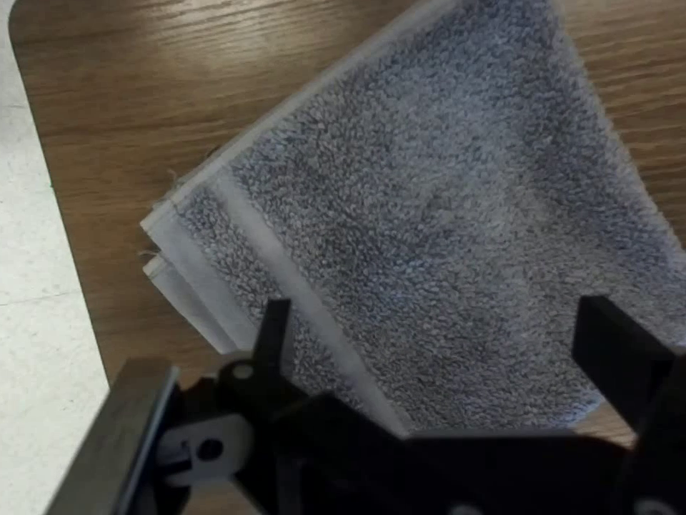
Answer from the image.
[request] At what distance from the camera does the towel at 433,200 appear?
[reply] roughly 20.3 cm
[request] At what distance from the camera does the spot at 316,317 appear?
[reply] roughly 21.5 cm
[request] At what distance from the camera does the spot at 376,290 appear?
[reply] roughly 21.2 cm
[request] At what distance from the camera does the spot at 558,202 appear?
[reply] roughly 20.5 cm
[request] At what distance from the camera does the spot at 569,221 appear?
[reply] roughly 20.7 cm
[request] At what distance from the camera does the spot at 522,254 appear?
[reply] roughly 21.0 cm
